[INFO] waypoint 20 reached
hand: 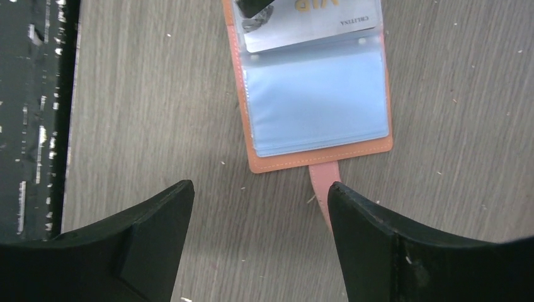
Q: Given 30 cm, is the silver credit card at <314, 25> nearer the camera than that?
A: Yep.
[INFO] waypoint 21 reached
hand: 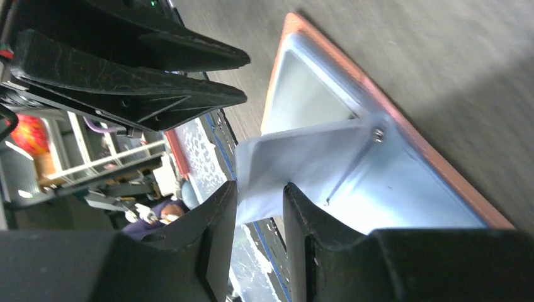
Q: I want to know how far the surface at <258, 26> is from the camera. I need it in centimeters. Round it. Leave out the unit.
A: 19
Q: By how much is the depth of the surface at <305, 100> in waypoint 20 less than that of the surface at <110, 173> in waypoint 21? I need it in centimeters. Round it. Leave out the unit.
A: 329
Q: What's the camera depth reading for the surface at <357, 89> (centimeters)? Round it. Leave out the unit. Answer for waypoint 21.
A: 13
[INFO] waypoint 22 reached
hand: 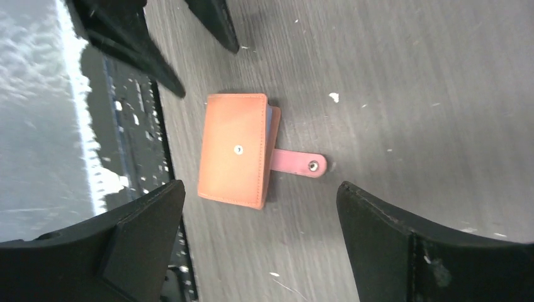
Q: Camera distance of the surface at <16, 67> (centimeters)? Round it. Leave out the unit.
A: 40
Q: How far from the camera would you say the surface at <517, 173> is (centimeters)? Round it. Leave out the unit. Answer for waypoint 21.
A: 8
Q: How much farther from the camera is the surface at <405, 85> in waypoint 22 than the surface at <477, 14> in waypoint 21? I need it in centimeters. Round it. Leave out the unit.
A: 15
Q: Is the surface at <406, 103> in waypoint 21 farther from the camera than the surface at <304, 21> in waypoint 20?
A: Nope.
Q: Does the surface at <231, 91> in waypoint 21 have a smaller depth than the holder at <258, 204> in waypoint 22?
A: Yep.
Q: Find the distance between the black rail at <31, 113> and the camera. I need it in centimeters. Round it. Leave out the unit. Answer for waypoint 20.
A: 18
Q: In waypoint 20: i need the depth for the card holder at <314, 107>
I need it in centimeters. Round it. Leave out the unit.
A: 18
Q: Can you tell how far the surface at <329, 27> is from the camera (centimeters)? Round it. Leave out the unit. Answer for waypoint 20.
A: 17
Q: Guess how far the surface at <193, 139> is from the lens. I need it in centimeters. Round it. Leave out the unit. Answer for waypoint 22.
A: 30
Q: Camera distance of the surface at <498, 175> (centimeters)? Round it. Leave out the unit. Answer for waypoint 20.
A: 21
